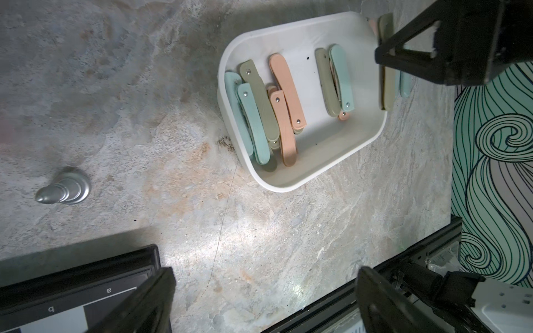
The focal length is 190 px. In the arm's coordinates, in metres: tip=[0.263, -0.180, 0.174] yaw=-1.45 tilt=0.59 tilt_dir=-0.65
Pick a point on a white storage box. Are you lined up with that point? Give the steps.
White storage box: at (330, 139)
Going straight down, the gripper lands at: (209, 204)
Gap right in the picture ≈ 0.198 m
Gap up in the picture ≈ 0.084 m
Picture right, in the arm's axes = (cos(yaw), sin(yaw)) = (cos(-1.45), sin(-1.45)) = (0.121, -0.993)
Picture up, in the arm's axes = (-sin(yaw), cos(yaw)) = (0.993, 0.121)
Move = gap right × picture right + gap up × picture up = 0.198 × (0.121, -0.993) + 0.084 × (0.993, 0.121) = (0.107, -0.186) m
Target = tip + move = (0.263, -0.180) + (0.107, -0.186) = (0.370, -0.366) m
Length of the move = √(0.107² + (-0.186)²) = 0.215 m
Lined up (within 0.02 m)? 0.215 ≥ 0.02, so no
